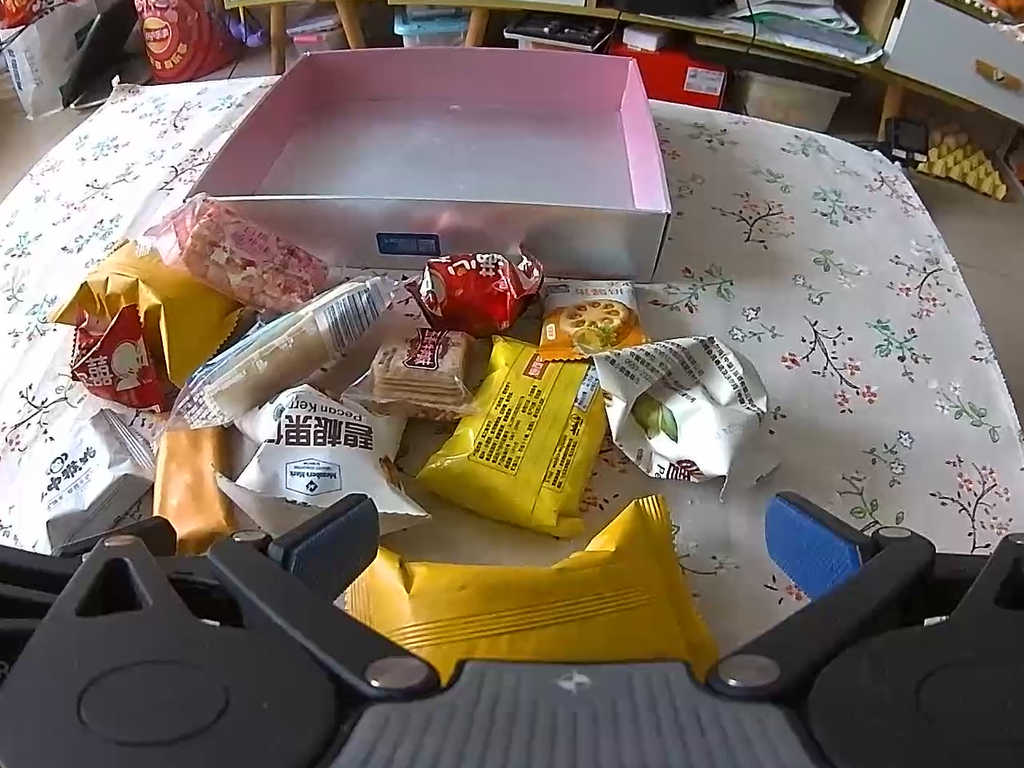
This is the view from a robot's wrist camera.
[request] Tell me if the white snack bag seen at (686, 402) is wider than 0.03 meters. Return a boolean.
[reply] true
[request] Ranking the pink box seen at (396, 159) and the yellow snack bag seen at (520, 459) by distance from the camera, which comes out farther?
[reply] pink box
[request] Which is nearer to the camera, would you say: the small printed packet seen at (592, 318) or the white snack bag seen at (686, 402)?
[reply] white snack bag
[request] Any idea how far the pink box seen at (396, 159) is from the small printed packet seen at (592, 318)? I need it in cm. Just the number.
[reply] 20.0
